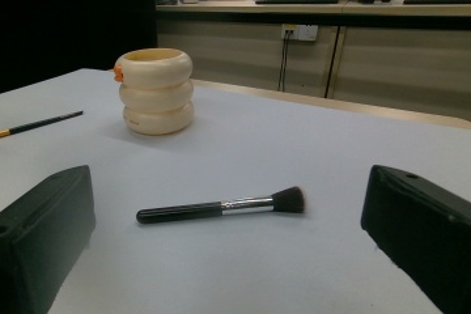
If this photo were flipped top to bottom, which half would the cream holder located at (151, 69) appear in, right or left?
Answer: Left.
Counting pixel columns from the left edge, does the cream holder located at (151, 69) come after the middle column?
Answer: No.
